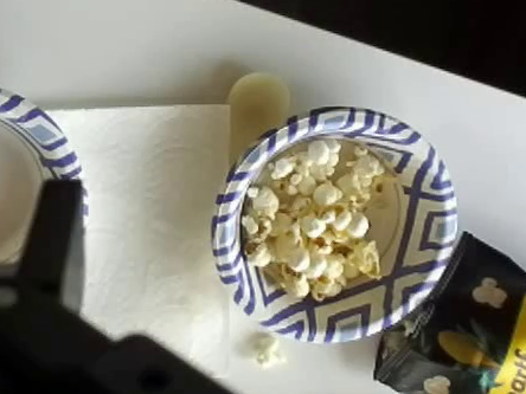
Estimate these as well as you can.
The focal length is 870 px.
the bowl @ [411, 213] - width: 0.15m
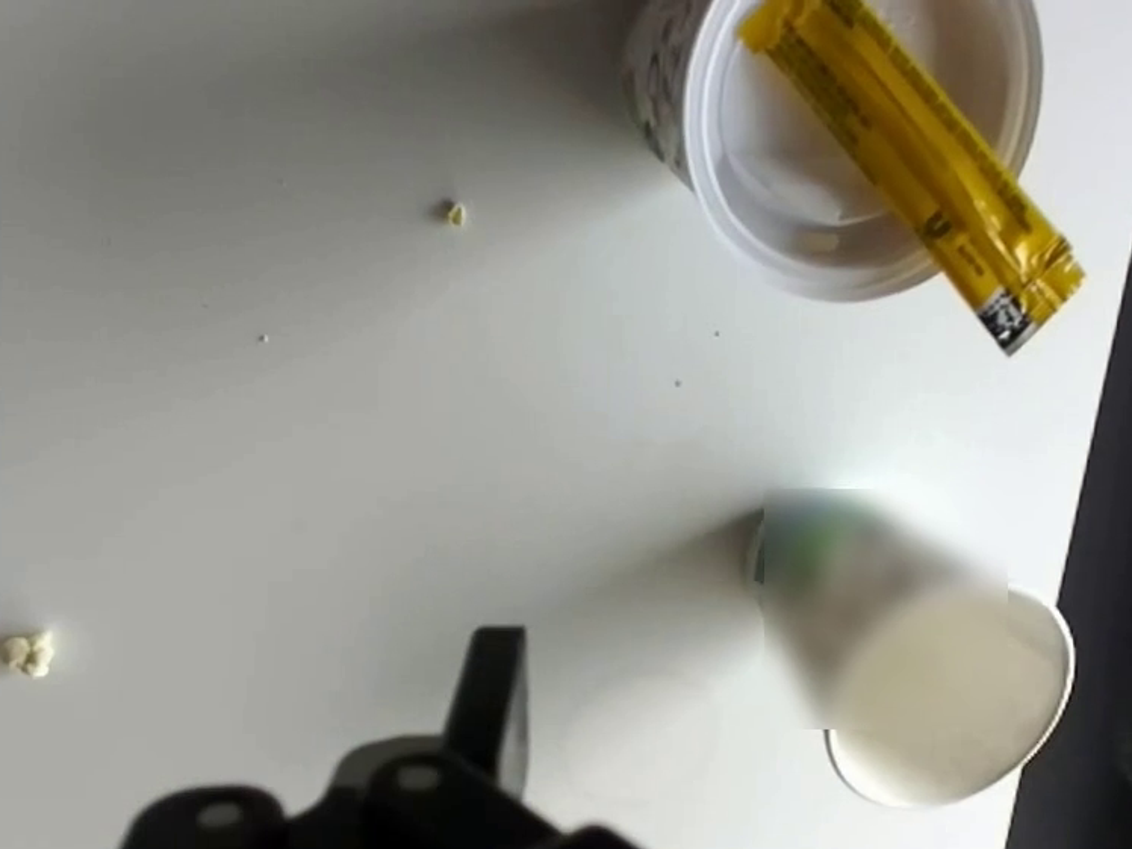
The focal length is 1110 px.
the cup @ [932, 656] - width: 0.08m
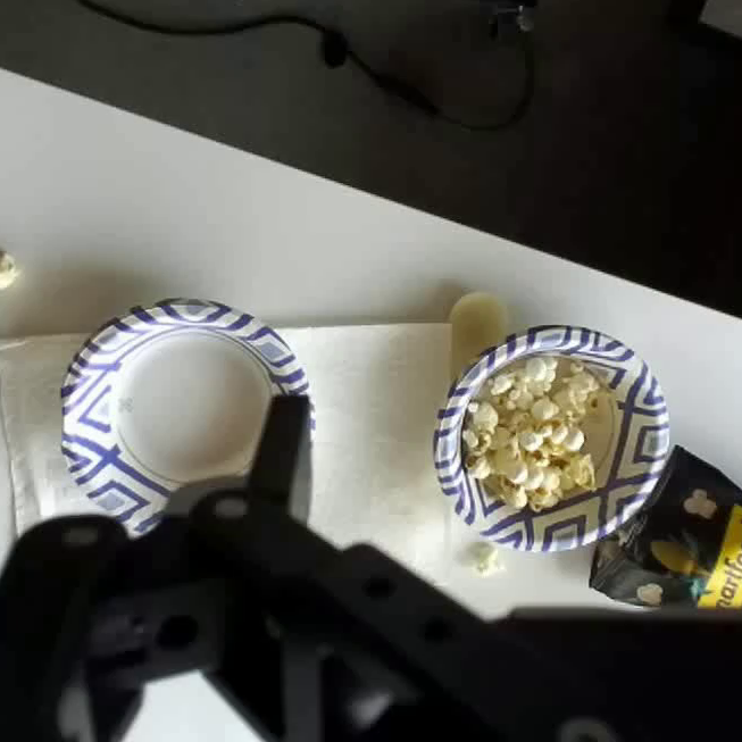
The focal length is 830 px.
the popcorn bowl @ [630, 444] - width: 0.15m
